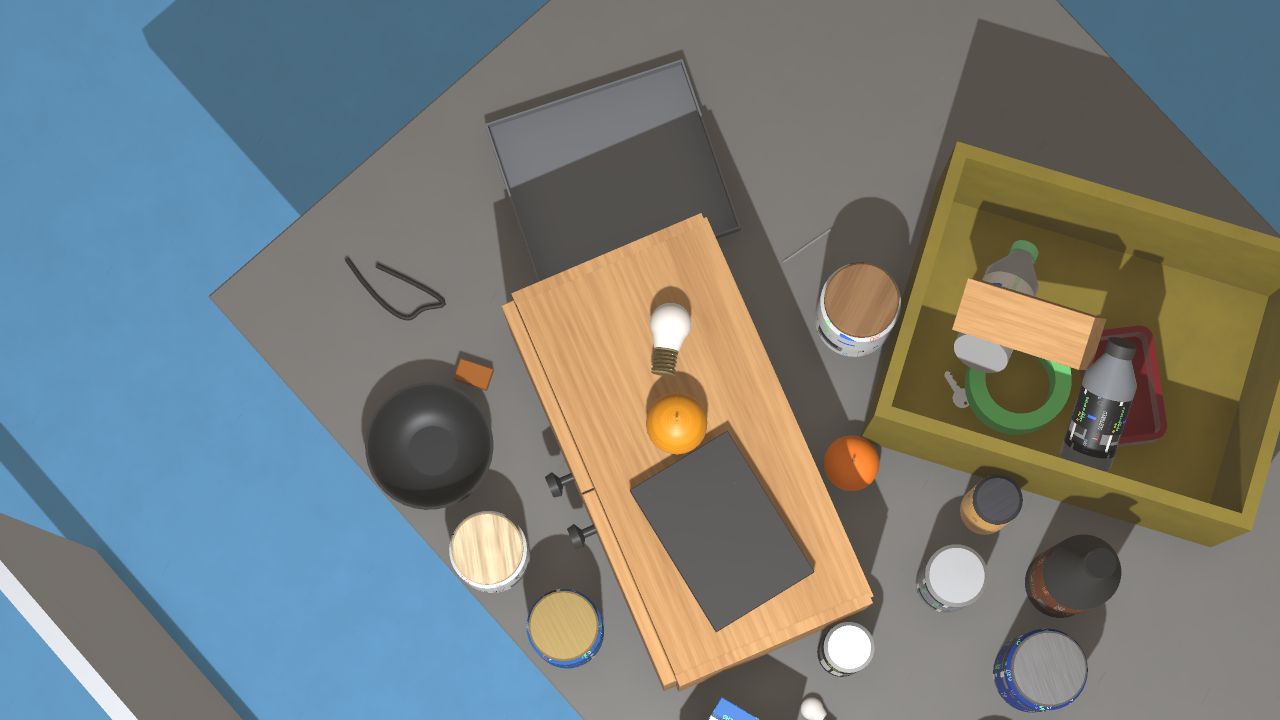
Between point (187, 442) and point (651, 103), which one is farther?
point (187, 442)

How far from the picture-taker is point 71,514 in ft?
12.790

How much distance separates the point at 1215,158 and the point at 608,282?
1302 mm

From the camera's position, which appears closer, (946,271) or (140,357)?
(946,271)

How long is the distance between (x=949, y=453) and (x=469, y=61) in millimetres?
1216

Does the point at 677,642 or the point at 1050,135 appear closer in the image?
the point at 677,642

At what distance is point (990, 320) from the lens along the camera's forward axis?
296.4 cm

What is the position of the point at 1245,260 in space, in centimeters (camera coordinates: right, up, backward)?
(64.2, 10.5, -303.6)

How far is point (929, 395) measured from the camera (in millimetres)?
3154

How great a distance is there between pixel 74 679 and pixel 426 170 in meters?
1.066

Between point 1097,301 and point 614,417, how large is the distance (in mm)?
588

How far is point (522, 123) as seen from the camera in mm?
3201

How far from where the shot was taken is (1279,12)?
156.92 inches

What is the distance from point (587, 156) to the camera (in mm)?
3195

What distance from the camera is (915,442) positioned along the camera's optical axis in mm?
3036

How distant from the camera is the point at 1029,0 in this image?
3220mm

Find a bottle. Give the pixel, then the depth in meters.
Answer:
(1073, 576), 2.899 meters

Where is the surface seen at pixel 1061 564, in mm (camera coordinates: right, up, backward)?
(430, -208, -2920)

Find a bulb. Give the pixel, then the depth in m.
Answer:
(668, 336), 2.926 m
